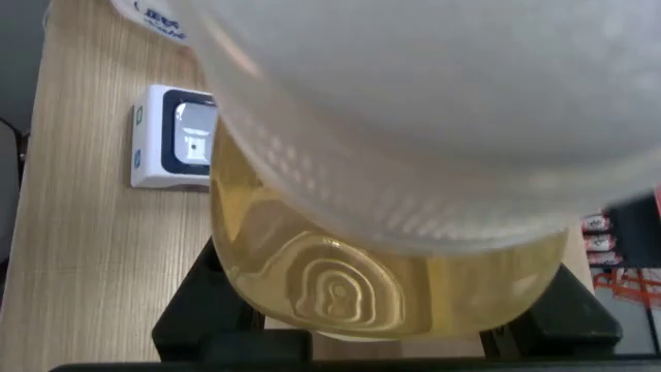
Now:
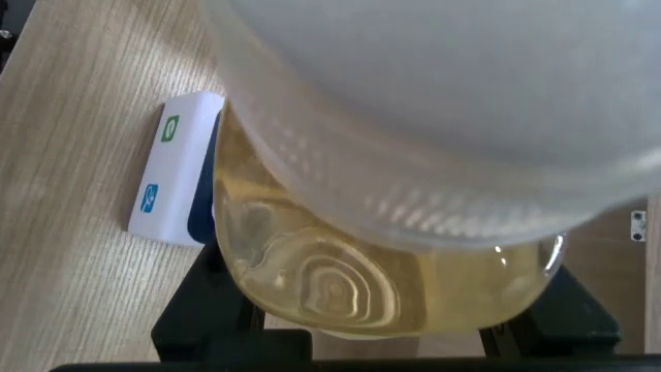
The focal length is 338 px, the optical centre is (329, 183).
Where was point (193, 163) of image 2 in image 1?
[155, 130]
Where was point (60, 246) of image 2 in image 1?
[94, 202]
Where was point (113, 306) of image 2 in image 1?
[135, 236]
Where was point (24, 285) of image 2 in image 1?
[80, 226]
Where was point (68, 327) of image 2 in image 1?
[111, 249]
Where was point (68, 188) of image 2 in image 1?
[90, 167]
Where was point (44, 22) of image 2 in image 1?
[52, 74]
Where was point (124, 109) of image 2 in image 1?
[110, 115]
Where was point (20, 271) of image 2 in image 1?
[75, 217]
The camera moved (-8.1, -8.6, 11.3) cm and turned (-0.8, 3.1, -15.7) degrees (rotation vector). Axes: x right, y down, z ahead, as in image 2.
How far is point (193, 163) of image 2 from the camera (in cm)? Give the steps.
Match in image 1: (155, 130)
Lens distortion: small
Corrected for the turn = (155, 130) rotated by (0.8, -3.1, 15.7) degrees = (153, 74)
Disparity in y = 74 − 163 = -89 px
Pixels from centre = 74 − 183 = -109 px
Depth = (focal length × move down − pixels from centre × move ahead) ÷ disparity = (338 × (-8.6) − (-109) × 11.3) ÷ (-89) = (-2906.8 − (-1231.7)) ÷ (-89) = -1675.1 ÷ (-89) = 18.8 cm
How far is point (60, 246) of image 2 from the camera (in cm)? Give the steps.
Match in image 1: (94, 202)
Lens distortion: small
Corrected for the turn = (94, 202) rotated by (0.8, -3.1, 15.7) degrees = (70, 129)
Disparity in y = 129 − 246 = -117 px
Pixels from centre = 129 − 183 = -54 px
Depth = (focal length × move down − pixels from centre × move ahead) ÷ disparity = (338 × (-8.6) − (-54) × 11.3) ÷ (-117) = (-2906.8 − (-610.2)) ÷ (-117) = -2296.6 ÷ (-117) = 19.6 cm
